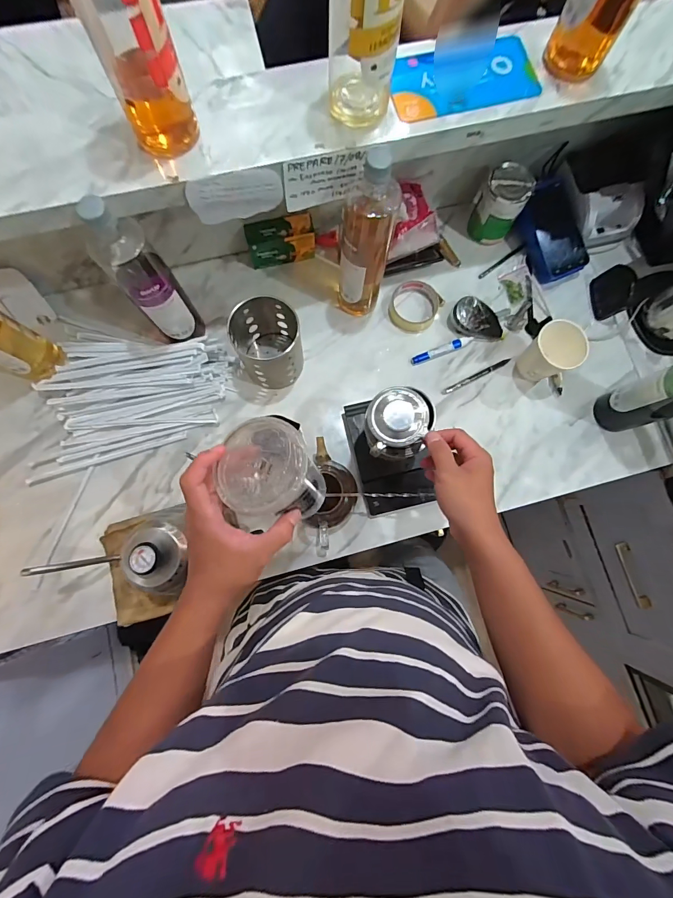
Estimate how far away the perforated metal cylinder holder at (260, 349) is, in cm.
59.3
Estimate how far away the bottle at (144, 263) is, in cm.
52.4
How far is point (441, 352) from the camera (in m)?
0.650
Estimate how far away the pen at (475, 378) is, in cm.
65.6
